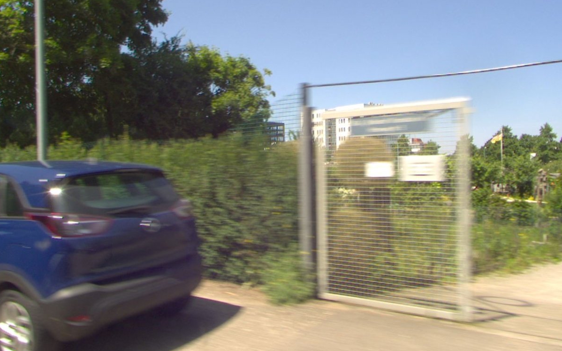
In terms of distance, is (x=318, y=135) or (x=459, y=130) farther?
(x=318, y=135)

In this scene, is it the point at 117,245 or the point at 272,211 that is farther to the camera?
the point at 272,211

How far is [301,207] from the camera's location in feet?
17.5

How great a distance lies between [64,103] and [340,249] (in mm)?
15166

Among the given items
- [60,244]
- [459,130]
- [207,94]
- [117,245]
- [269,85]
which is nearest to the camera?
[60,244]

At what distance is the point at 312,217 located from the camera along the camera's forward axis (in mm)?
5215

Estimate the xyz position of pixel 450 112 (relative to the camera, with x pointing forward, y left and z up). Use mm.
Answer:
(4381, -1601, 570)

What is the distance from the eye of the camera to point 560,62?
151 inches

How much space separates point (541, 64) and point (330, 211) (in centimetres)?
257

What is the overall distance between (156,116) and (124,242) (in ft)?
50.2

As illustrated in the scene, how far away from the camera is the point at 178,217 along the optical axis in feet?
13.3

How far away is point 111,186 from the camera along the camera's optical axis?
371cm

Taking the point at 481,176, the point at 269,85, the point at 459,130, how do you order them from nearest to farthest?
the point at 459,130 < the point at 269,85 < the point at 481,176

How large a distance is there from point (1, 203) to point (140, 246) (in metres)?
1.19

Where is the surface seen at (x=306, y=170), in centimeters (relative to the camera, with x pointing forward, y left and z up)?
(511, -28, 6)

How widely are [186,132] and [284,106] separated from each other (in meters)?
14.1

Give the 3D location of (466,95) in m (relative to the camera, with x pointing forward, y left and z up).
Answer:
(4.16, -1.66, 0.69)

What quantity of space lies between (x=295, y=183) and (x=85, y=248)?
2.65 metres

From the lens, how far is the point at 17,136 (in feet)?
46.3

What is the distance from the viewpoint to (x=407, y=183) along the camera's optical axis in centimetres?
3092

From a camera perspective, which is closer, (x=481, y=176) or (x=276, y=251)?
(x=276, y=251)

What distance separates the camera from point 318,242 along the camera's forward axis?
529 centimetres

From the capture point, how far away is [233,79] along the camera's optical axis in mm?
21924
